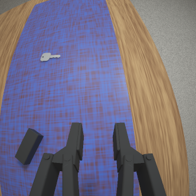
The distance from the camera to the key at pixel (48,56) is twenty-seven centimetres.
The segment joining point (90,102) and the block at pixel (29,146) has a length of thirteen centimetres.
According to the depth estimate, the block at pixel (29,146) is nineteen centimetres from the camera.
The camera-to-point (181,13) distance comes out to one hundred fifty-four centimetres.
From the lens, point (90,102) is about twenty-three centimetres away.
